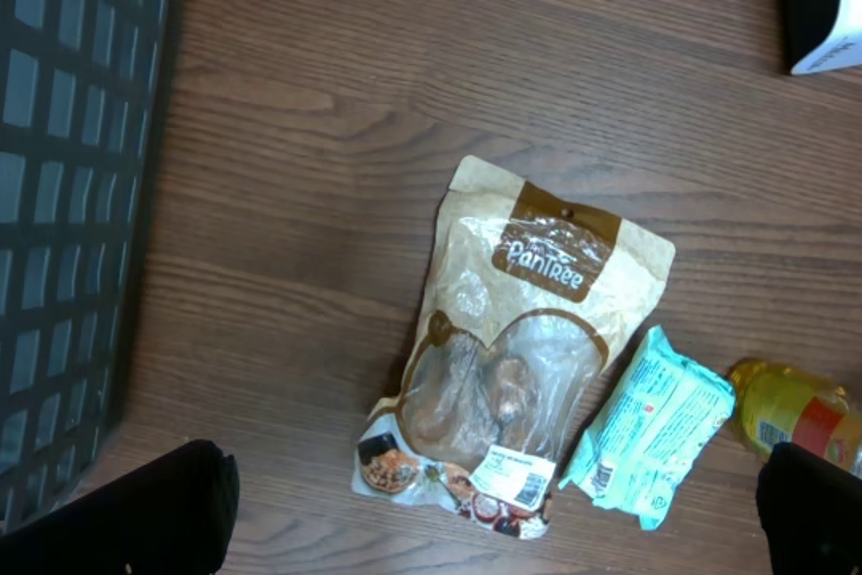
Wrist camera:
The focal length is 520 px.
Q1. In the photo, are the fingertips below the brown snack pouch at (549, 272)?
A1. yes

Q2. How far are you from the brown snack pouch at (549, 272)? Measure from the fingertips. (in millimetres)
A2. 249 mm

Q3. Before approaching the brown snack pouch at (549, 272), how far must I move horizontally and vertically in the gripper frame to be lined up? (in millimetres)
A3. 46 mm to the right and 66 mm down

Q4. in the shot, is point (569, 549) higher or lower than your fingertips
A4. lower

